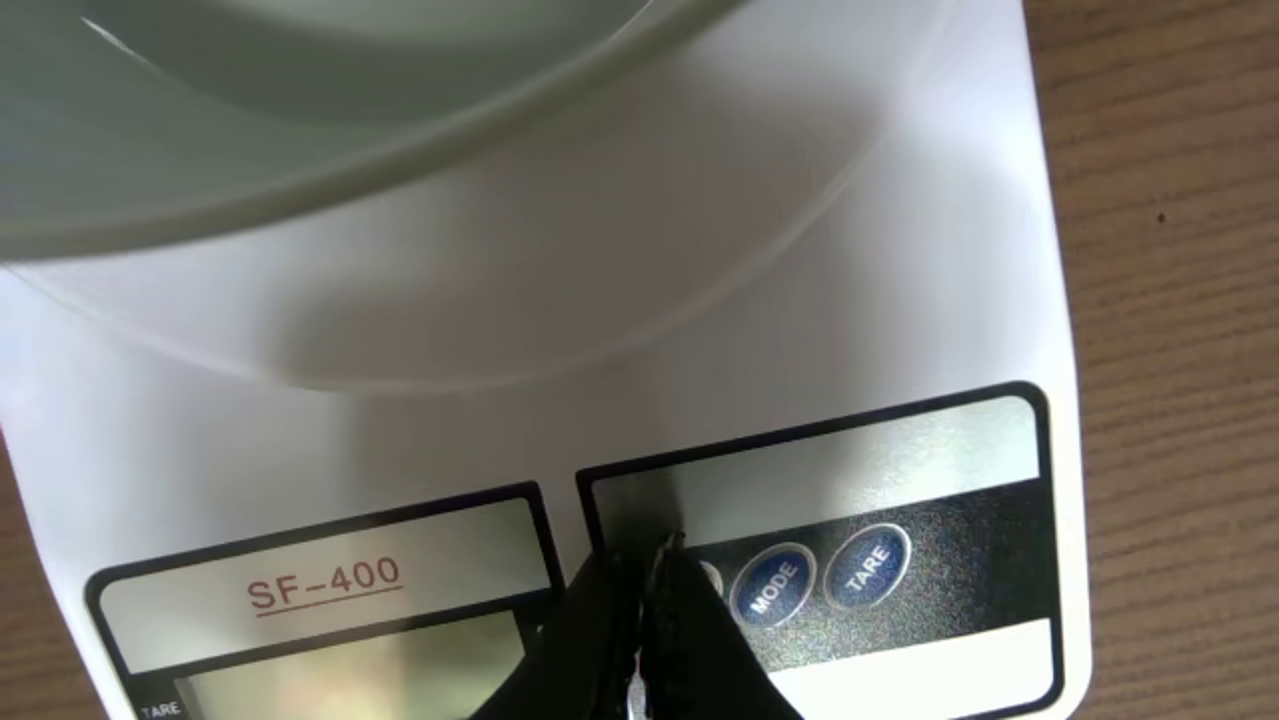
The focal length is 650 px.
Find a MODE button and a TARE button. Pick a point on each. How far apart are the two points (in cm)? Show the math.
MODE button: pixel (772, 587), depth ~ 9.8 cm
TARE button: pixel (868, 571), depth ~ 9.8 cm
Difference across the image ~ 1.5 cm
Depth difference = 9.8 - 9.8 = 0.0 cm
Total distance = sqrt(difference across the image**2 + depth difference**2) = sqrt(1.5**2 + 0.0**2) = 1.5 cm
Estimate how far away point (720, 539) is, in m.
0.096
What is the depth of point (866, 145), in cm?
8.7
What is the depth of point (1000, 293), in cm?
9.1
